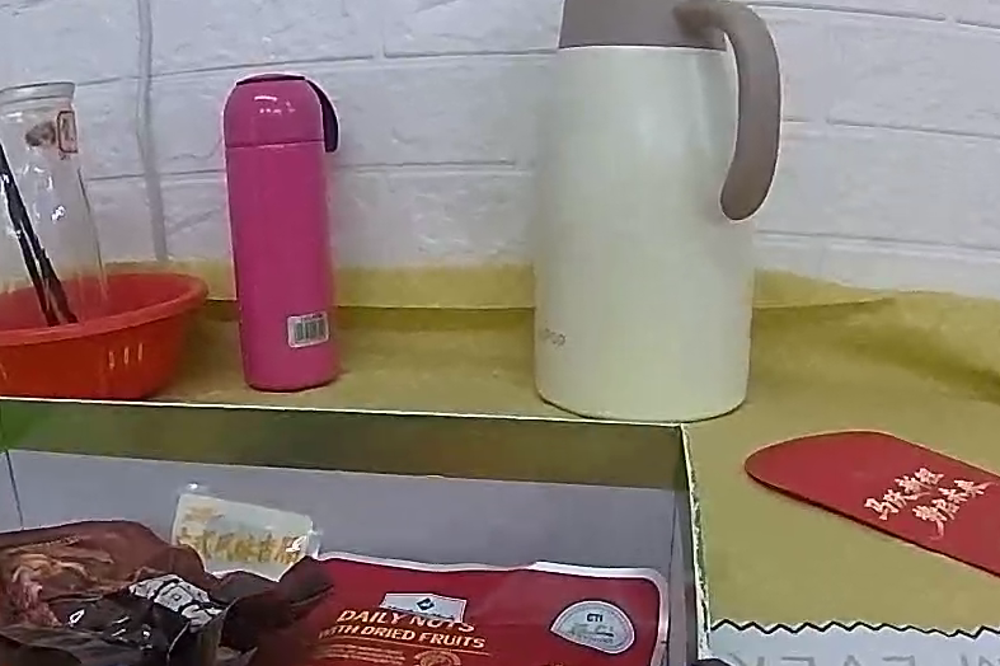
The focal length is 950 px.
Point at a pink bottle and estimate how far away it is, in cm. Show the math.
Pixel: (282, 230)
Opposite edges: (229, 232), (331, 232)
Span in the image = 331 - 229 = 102 px
Real span ≈ 6.4 cm
Distance from the camera = focal length × real span / span in the image = 950 × 6.4 / 102 = 59.6 cm
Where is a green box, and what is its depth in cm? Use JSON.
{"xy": [306, 428], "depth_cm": 33.8}
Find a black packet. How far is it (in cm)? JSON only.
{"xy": [168, 622], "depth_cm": 25.5}
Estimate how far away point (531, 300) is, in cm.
62.4
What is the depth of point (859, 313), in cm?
56.1
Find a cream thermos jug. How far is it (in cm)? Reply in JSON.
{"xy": [651, 206], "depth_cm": 48.0}
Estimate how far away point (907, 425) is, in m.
0.49
